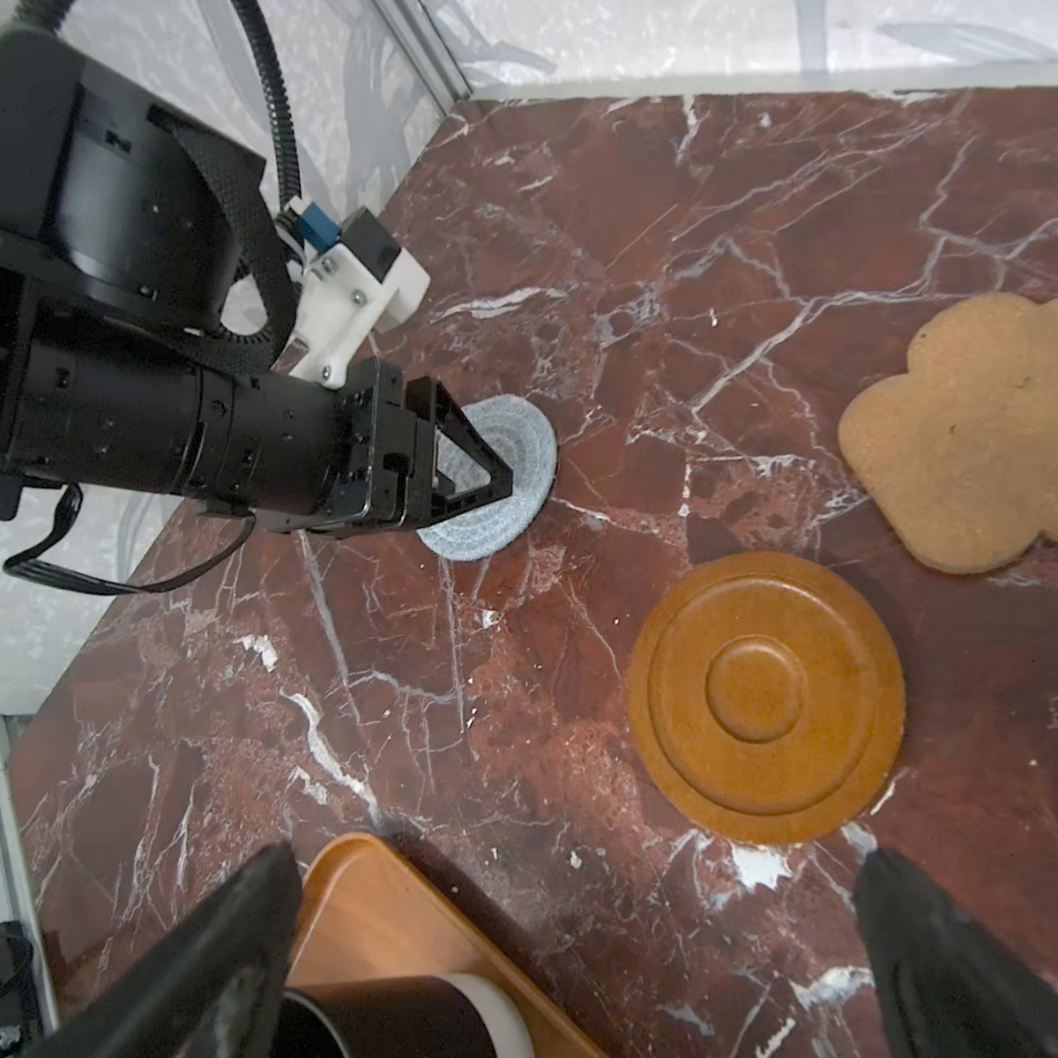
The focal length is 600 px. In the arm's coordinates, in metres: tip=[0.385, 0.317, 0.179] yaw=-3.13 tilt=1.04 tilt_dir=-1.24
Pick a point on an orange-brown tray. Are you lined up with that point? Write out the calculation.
Orange-brown tray: at (376, 923)
Spot straight below the gripper: (770, 873)
Gap right in the image: about -0.190 m
Gap up in the image: about -0.018 m
Image right, in the arm's axes = (cos(yaw), sin(yaw)) = (cos(-3.13), sin(-3.13)) = (-1.000, -0.012)
Image up, in the arm's axes = (-sin(yaw), cos(yaw)) = (0.012, -1.000)
Move = gap right * image right + gap up * image up = -0.190 * (-1.000, -0.012) + (-0.018) * (0.012, -1.000) = (0.190, 0.020) m
Target = tip + move = (0.385, 0.317) + (0.190, 0.020) = (0.575, 0.337) m
Distance to move = sqrt(0.190^2 + 0.020^2) = 0.191 m
Lined up (within 0.02 m)? 0.191 >= 0.02, so no
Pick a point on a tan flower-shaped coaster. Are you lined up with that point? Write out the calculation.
Tan flower-shaped coaster: at (1040, 420)
Spot straight below the gripper: (770, 873)
Gap right in the image: about 0.130 m
Gap up in the image: about 0.147 m
Image right, in the arm's axes = (cos(yaw), sin(yaw)) = (cos(-3.13), sin(-3.13)) = (-1.000, -0.012)
Image up, in the arm's axes = (-sin(yaw), cos(yaw)) = (0.012, -1.000)
Move = gap right * image right + gap up * image up = 0.130 * (-1.000, -0.012) + 0.147 * (0.012, -1.000) = (-0.128, -0.149) m
Target = tip + move = (0.385, 0.317) + (-0.128, -0.149) = (0.257, 0.168) m
Distance to move = sqrt((-0.128)^2 + (-0.149)^2) = 0.196 m
Lined up (within 0.02 m)? 0.196 >= 0.02, so no
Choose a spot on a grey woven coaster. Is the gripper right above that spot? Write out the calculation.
Grey woven coaster: at (511, 424)
Spot straight below the gripper: (770, 873)
Gap right in the image: about -0.117 m
Gap up in the image: about 0.232 m
Image right, in the arm's axes = (cos(yaw), sin(yaw)) = (cos(-3.13), sin(-3.13)) = (-1.000, -0.012)
Image up, in the arm's axes = (-sin(yaw), cos(yaw)) = (0.012, -1.000)
Move = gap right * image right + gap up * image up = -0.117 * (-1.000, -0.012) + 0.232 * (0.012, -1.000) = (0.120, -0.231) m
Target = tip + move = (0.385, 0.317) + (0.120, -0.231) = (0.505, 0.086) m
Distance to move = sqrt(0.120^2 + (-0.231)^2) = 0.260 m
Lined up (within 0.02 m)? 0.260 >= 0.02, so no
